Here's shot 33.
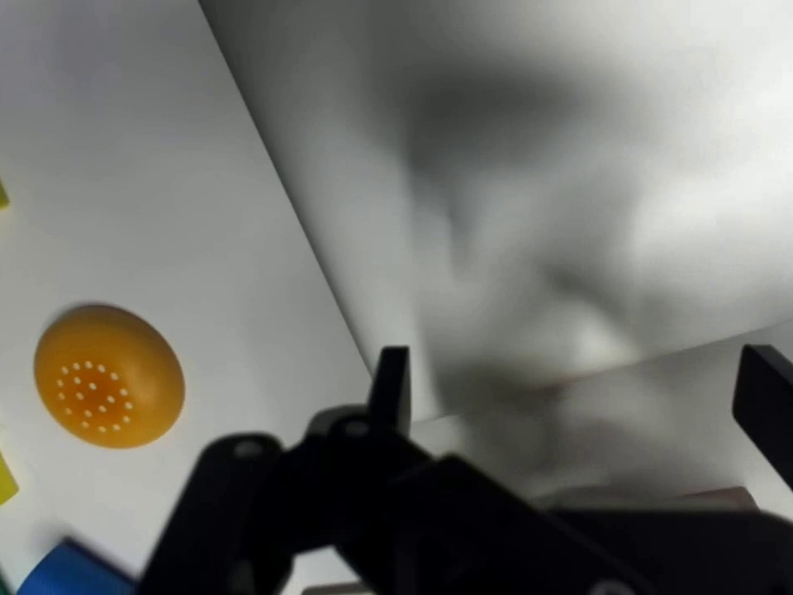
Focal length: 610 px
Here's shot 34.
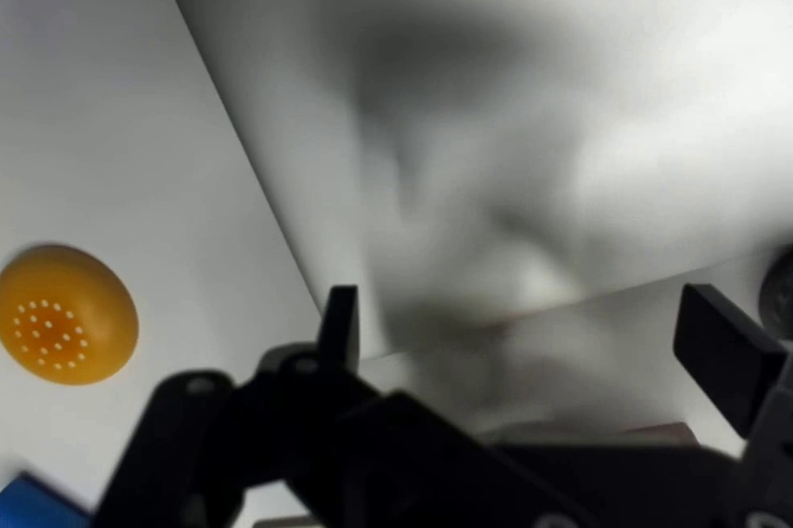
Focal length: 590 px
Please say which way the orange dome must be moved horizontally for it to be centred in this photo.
right
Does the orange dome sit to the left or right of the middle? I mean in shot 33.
left
